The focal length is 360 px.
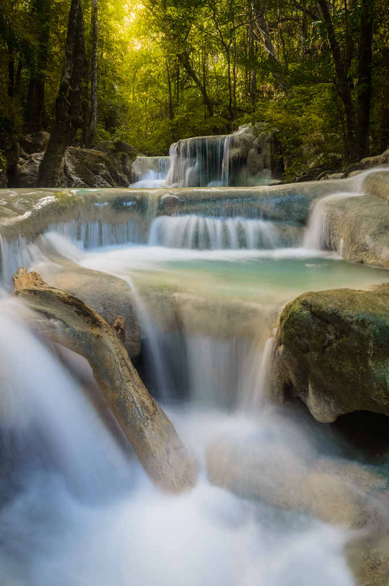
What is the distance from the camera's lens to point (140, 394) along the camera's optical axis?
8.16 ft

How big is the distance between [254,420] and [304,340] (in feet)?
2.94

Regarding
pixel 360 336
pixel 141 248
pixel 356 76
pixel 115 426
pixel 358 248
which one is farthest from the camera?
pixel 356 76

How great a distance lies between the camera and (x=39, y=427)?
7.89 feet

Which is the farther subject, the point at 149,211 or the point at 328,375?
the point at 149,211

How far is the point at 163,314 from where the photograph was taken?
3.34 meters

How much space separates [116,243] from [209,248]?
1.45 metres

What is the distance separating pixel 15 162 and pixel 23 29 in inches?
134

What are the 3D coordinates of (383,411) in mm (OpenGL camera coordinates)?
(1173, -732, -2243)

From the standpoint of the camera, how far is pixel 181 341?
10.9ft

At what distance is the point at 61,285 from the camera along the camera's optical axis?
11.5 feet

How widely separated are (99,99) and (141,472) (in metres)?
20.2

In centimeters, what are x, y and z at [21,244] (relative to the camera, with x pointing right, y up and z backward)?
(-191, 53, -399)

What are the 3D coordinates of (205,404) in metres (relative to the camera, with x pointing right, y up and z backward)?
(0.10, -0.98, -3.20)

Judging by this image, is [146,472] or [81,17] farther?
[81,17]

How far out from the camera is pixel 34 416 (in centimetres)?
239

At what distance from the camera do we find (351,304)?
224 cm

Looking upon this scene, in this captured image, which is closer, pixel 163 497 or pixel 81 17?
pixel 163 497

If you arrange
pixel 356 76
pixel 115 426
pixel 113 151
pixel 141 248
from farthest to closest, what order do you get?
pixel 113 151 > pixel 356 76 > pixel 141 248 > pixel 115 426

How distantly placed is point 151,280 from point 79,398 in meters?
1.42

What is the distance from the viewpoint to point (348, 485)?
218cm

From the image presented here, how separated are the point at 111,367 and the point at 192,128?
51.9ft

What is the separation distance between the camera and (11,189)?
16.5ft
